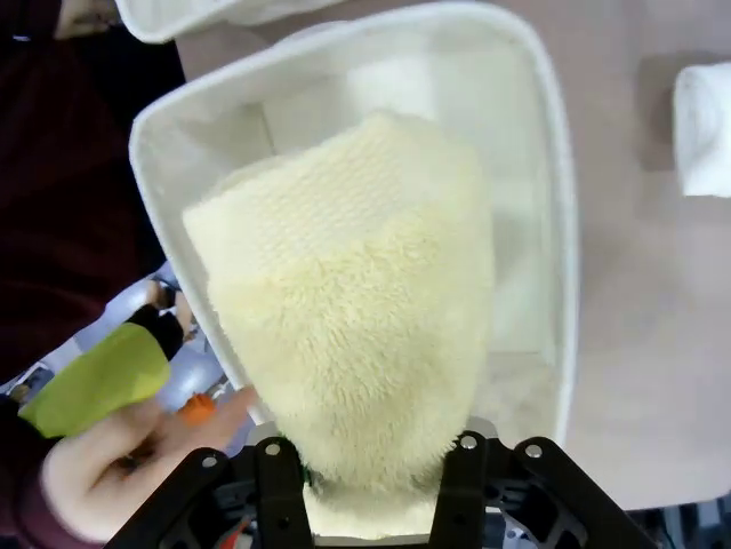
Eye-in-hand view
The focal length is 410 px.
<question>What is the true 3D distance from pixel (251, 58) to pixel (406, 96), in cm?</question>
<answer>14.1 cm</answer>
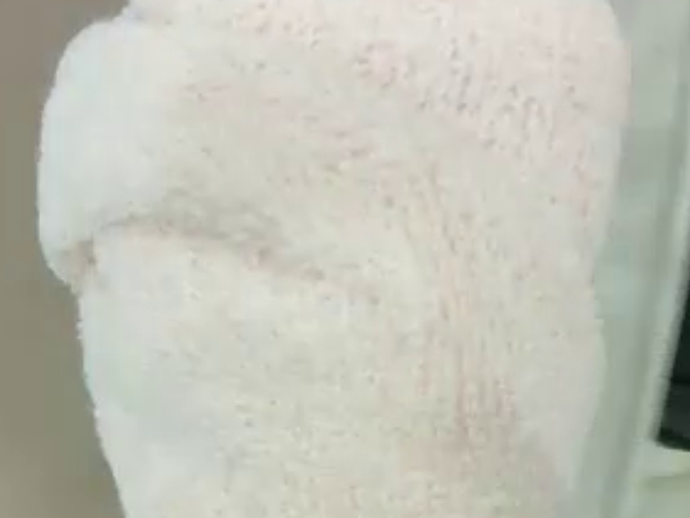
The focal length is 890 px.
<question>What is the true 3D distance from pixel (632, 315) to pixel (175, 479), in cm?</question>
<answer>21.4 cm</answer>
